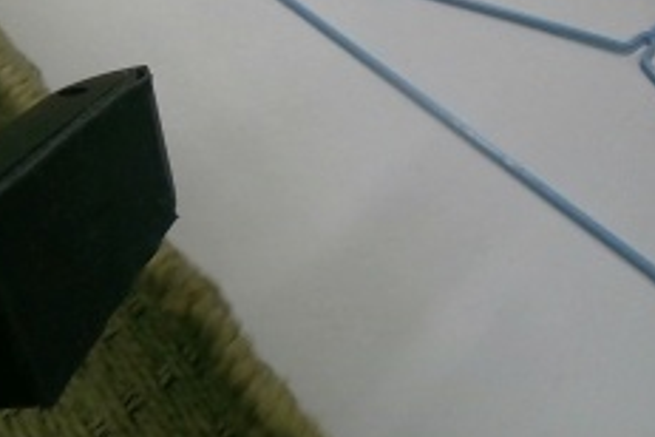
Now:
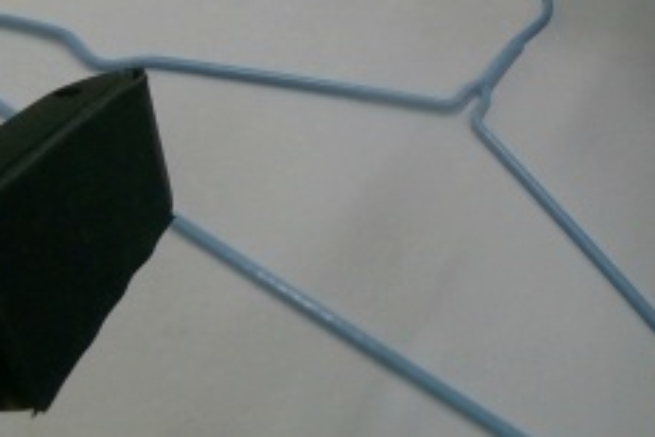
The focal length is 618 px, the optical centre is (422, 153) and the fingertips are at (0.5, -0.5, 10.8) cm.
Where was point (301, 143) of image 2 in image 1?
[506, 56]
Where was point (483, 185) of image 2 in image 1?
[648, 108]
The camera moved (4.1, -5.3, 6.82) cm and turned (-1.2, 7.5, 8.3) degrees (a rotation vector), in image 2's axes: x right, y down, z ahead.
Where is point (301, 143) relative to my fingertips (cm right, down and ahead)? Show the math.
Match in image 1: (506, 56)
Lens distortion: small
With the camera's turn undone = (506, 56) rotated by (1.2, -7.5, -8.3) degrees = (409, 38)
Parallax in x = 409 - 301 = 108 px
Pixels from centre = 409 - 422 = -13 px
Depth = (focal length * move right - pixels from centre * move ahead) / parallax = (618 * 4.1 - (-13) * 6.82) / 108 = (2533.8 - (-88.66)) / 108 = 2622.46 / 108 = 24.3 cm
Right of the camera = (x - centre x) * depth / focal length = (301 - 422) * 24.3 / 618 = -4.8 cm
Down from the camera = (y - centre y) * depth / focal length = (143 - 153) * 24.3 / 618 = -0.4 cm
Offset = (right, down, depth) - fingertips = (-4.8, -0.4, 24.3) - (0.5, -0.5, 10.8) = (-5.3, 0.1, 13.5) cm
Between the fingers? no
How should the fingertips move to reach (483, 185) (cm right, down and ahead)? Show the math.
Match in image 1: (648, 108)
Lens distortion: small
With the camera's turn undone = (648, 108) rotated by (1.2, -7.5, -8.3) degrees = (551, 72)
Parallax in y = 72 - 185 = -113 px
Pixels from centre = 72 - 153 = -81 px
Depth = (focal length * move down - pixels from centre * move ahead) / parallax = (618 * (-5.3) - (-81) * 6.82) / (-113) = (-3275.4 - (-552.42)) / (-113) = -2722.98 / (-113) = 24.1 cm
Right of the camera = (x - centre x) * depth / focal length = (483 - 422) * 24.1 / 618 = 2.4 cm
Down from the camera = (y - centre y) * depth / focal length = (185 - 153) * 24.1 / 618 = 1.2 cm
Offset = (right, down, depth) - fingertips = (2.4, 1.2, 24.1) - (0.5, -0.5, 10.8) = (1.9, 1.7, 13.3) cm
Between the fingers? no
